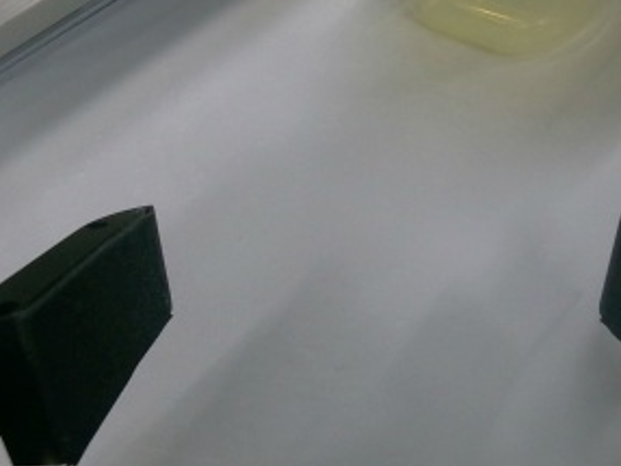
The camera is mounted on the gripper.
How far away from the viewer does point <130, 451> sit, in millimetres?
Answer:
116
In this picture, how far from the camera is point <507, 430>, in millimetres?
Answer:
105
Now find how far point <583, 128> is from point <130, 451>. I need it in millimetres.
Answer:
156
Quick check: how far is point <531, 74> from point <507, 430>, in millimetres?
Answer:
114
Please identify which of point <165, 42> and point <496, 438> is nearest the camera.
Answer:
point <496, 438>
